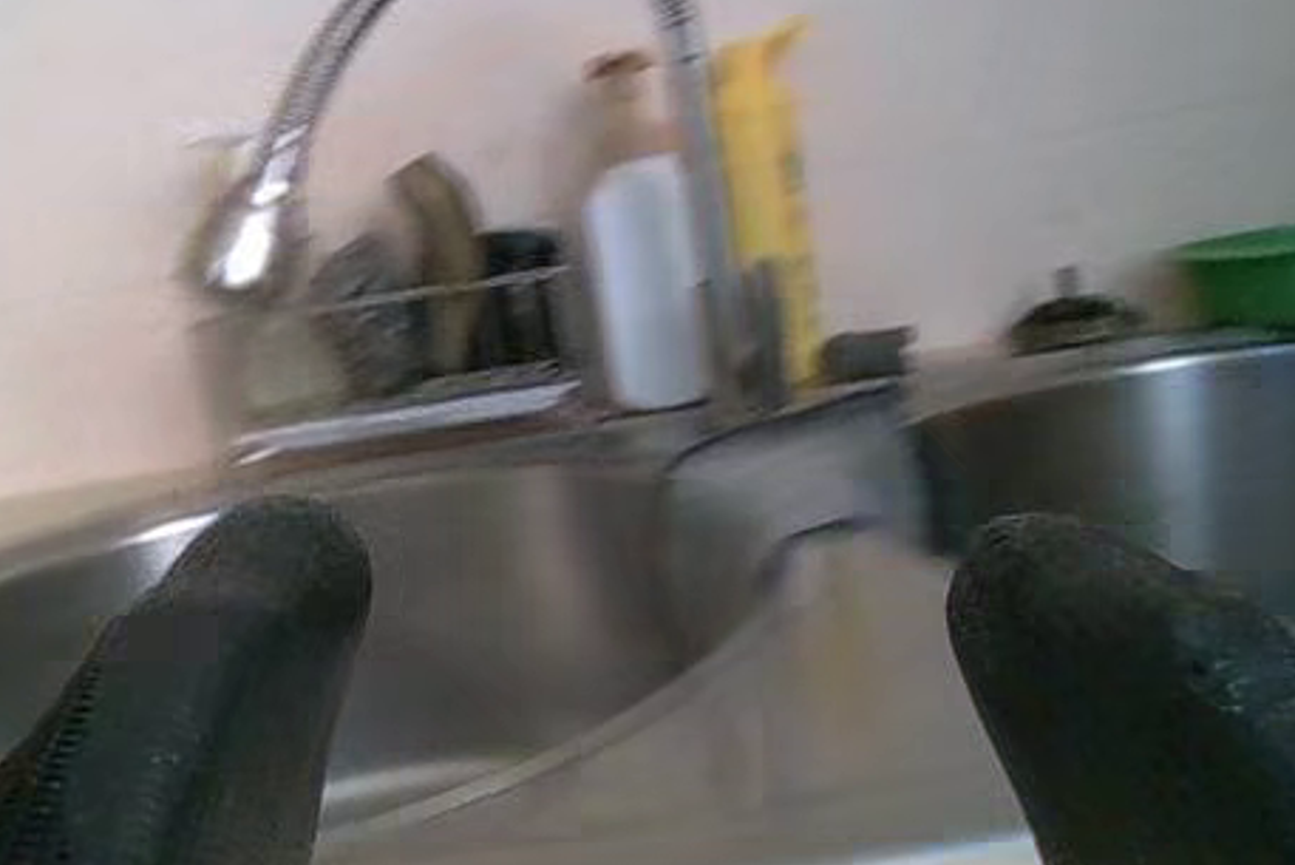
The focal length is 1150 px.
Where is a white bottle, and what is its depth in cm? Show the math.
Location: (633, 219)
Edges: (614, 58), (664, 406)
Size in pixels = √((664 - 614)² + (406 - 58)²) = 352 px
Actual size ≈ 18.5 cm
Depth = focal length × actual size / size in pixels = 1150 × 18.5 / 352 = 60.4 cm
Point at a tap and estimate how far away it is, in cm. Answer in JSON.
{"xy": [250, 242], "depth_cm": 41.3}
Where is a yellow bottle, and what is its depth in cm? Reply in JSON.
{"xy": [755, 106], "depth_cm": 60.9}
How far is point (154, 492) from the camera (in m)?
0.634
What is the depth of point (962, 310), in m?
0.667
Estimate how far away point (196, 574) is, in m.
0.084
